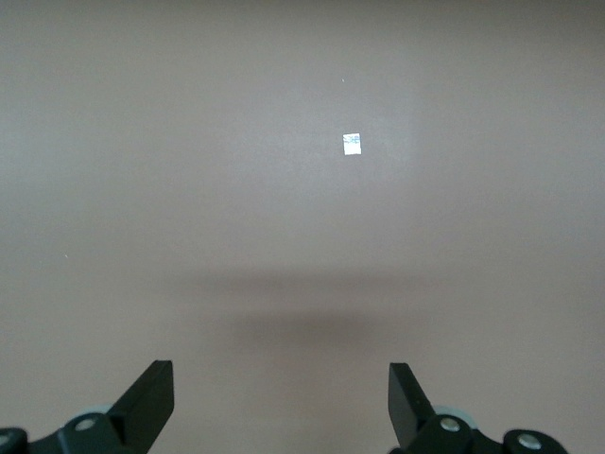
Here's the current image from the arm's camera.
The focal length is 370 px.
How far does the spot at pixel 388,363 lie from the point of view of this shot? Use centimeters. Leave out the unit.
56.3
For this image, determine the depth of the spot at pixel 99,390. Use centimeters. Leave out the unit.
58.4
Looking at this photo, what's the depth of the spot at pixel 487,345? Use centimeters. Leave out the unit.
55.7
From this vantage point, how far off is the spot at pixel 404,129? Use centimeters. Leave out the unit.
53.3
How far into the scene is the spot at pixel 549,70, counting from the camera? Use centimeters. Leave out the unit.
51.8
